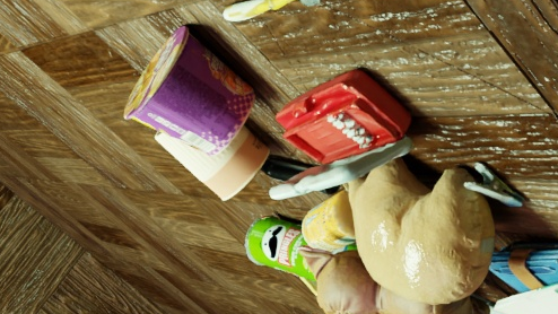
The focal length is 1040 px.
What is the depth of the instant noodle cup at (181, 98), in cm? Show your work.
Endpoints: (145, 66), (237, 133)
Physical size ~ 11.6 cm
Apparent size = sqrt((237 - 145)**2 + (133 - 66)**2) = 114 px
Distance from the camera = focal length * physical size / apparent size = 1040 * 11.6 / 114 = 105.8 cm
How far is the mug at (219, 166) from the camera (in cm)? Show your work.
Endpoints: (157, 132), (230, 198)
Physical size ~ 11.5 cm
Apparent size = sqrt((230 - 157)**2 + (198 - 132)**2) = 98 px
Distance from the camera = focal length * physical size / apparent size = 1040 * 11.5 / 98 = 122.0 cm
